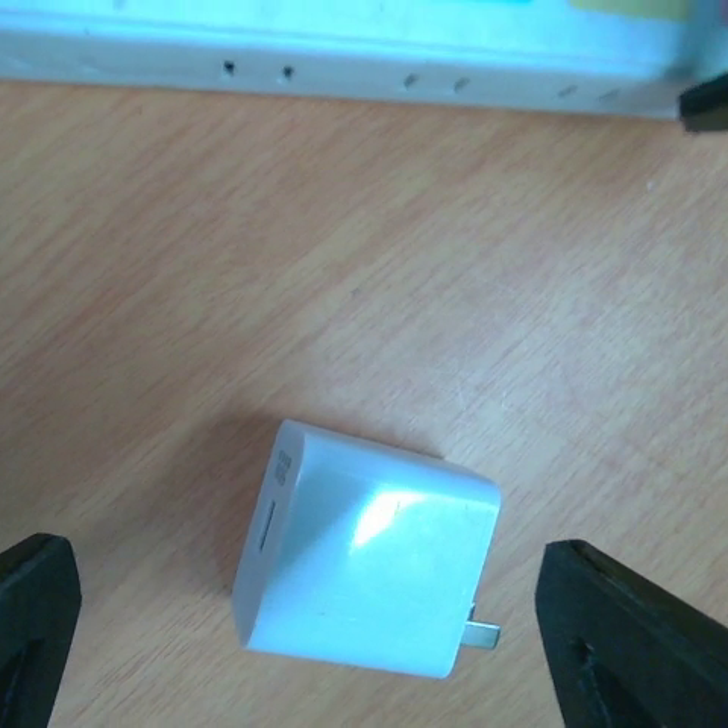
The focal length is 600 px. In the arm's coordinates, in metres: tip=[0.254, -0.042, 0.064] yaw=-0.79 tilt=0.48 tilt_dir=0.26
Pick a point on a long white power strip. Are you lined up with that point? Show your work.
Long white power strip: pixel (601, 56)
Spot straight below the gripper: (270, 509)
Error right in the image ~ 0.074 m
Error up in the image ~ 0.101 m
Image right, in the arm's axes = (cos(yaw), sin(yaw)) = (cos(-0.79), sin(-0.79)) = (0.704, -0.710)
Image up, in the arm's axes = (-sin(yaw), cos(yaw)) = (0.710, 0.704)
Move = error right * image right + error up * image up = 0.074 * (0.704, -0.710) + 0.101 * (0.710, 0.704) = (0.124, 0.019) m
Goal = tip + move = (0.254, -0.042) + (0.124, 0.019) = (0.378, -0.023) m
Length of the move = sqrt(0.124**2 + 0.019**2) = 0.125 m
Lined up (within 0.02 m)? 0.125 >= 0.02, so no
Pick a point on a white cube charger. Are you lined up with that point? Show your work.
White cube charger: pixel (367, 542)
Spot straight below the gripper: (270, 509)
Error right in the image ~ 0.021 m
Error up in the image ~ -0.006 m
Image right, in the arm's axes = (cos(yaw), sin(yaw)) = (cos(-0.79), sin(-0.79)) = (0.704, -0.710)
Image up, in the arm's axes = (-sin(yaw), cos(yaw)) = (0.710, 0.704)
Move = error right * image right + error up * image up = 0.021 * (0.704, -0.710) + (-0.006) * (0.710, 0.704) = (0.011, -0.019) m
Goal = tip + move = (0.254, -0.042) + (0.011, -0.019) = (0.265, -0.061) m
Length of the move = sqrt(0.011**2 + (-0.019)**2) = 0.022 m
Lined up (within 0.02 m)? 0.022 >= 0.02, so no
